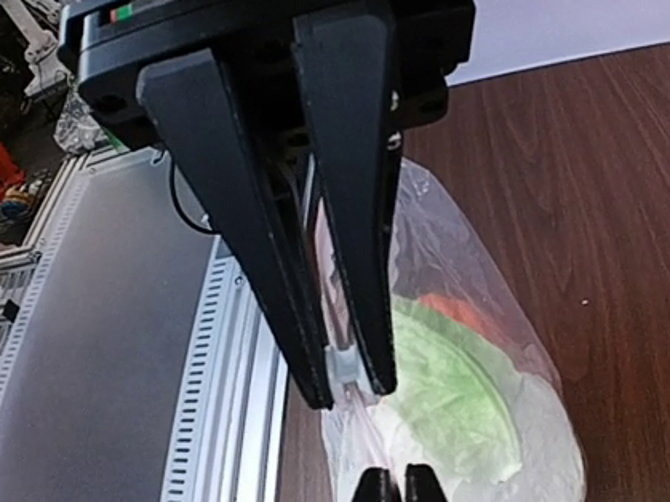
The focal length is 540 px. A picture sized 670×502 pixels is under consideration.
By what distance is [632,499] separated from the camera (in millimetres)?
338

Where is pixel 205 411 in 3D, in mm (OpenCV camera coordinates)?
(-134, 165, 534)

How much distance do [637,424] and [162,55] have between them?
42.1 centimetres

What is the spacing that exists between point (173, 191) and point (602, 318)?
595mm

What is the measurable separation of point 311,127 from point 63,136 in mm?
1122

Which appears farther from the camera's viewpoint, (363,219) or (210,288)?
(210,288)

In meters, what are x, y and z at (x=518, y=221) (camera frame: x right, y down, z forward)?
(0.187, -0.029, 0.530)

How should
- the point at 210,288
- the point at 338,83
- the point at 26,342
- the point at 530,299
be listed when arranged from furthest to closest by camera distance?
the point at 26,342, the point at 210,288, the point at 530,299, the point at 338,83

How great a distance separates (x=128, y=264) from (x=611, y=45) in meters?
0.752

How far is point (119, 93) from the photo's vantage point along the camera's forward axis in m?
0.113

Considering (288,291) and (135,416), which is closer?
(288,291)

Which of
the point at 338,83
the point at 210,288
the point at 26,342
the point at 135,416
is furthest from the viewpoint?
the point at 26,342

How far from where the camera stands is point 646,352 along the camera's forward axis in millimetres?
399

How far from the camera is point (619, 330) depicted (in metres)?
0.421

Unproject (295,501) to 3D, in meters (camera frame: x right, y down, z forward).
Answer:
(-0.039, 0.220, 0.445)

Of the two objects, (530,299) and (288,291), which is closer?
(288,291)

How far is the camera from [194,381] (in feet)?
1.848

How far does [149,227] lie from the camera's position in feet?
2.476

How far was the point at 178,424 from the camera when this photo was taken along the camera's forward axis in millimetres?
537

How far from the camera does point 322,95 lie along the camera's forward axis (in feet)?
0.331

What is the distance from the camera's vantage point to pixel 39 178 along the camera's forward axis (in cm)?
276.2

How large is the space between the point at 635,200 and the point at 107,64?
51.9 centimetres

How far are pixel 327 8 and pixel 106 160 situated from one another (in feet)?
3.093
